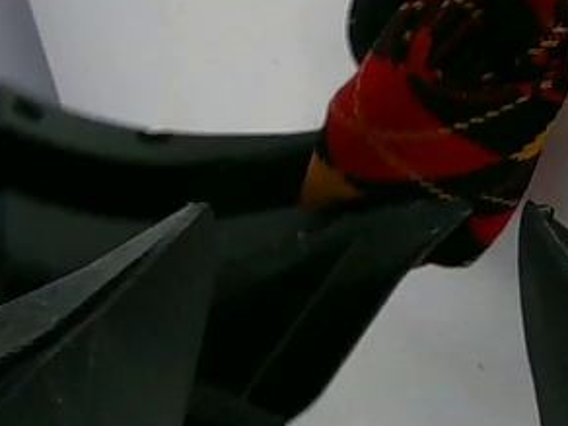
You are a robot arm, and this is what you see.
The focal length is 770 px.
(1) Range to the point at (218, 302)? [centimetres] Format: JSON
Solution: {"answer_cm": 19.6}
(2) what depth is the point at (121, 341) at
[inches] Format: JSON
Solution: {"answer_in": 4.2}
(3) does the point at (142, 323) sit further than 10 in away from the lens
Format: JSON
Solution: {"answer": false}
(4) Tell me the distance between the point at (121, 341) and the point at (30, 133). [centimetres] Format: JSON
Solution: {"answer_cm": 9.4}
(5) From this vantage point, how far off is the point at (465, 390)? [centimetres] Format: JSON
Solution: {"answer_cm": 31.0}
